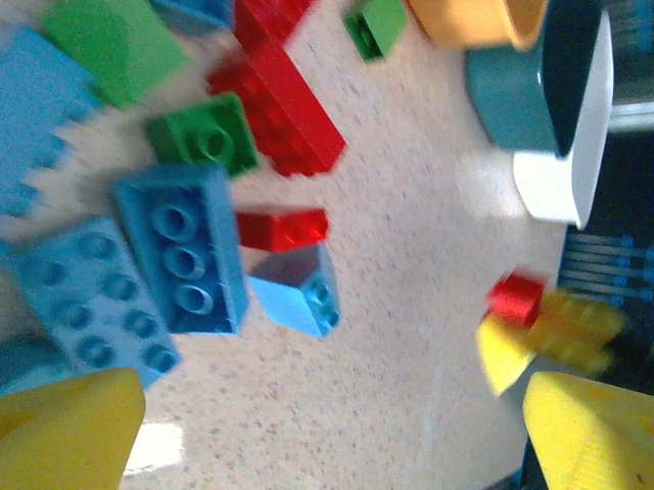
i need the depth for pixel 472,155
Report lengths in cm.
From where the picture was taken, pixel 472,155 is about 38.4cm away.
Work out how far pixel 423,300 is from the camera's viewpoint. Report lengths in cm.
Pixel 423,300 lies at roughly 34.1cm from the camera.
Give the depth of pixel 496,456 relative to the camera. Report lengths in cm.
Pixel 496,456 sits 55.7cm from the camera.
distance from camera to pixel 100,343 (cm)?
The z-distance from the camera to pixel 100,343 is 12.8cm.
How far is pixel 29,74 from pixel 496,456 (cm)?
Measured point to point, pixel 29,74 and pixel 496,456 are 65.2cm apart.
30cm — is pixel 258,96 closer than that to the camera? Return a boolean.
True
